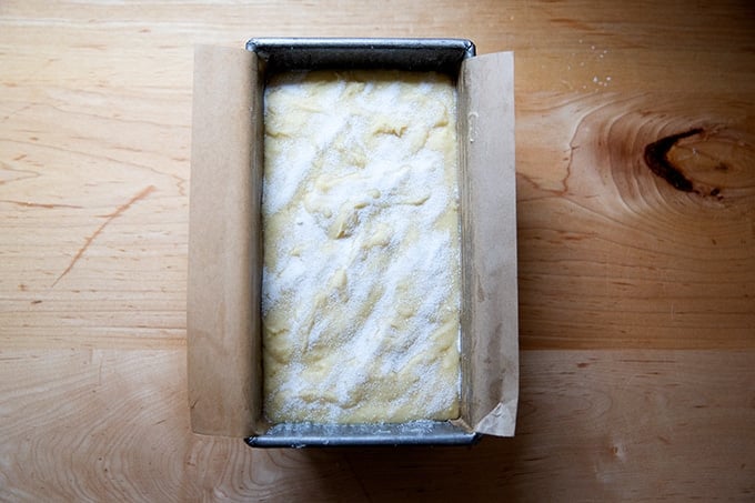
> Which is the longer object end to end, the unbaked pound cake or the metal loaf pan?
The metal loaf pan
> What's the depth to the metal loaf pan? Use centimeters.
About 57.6 cm
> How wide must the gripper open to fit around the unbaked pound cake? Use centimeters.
About 11.2 cm
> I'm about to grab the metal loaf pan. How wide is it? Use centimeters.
About 10.9 cm
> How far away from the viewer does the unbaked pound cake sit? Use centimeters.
About 56.6 cm
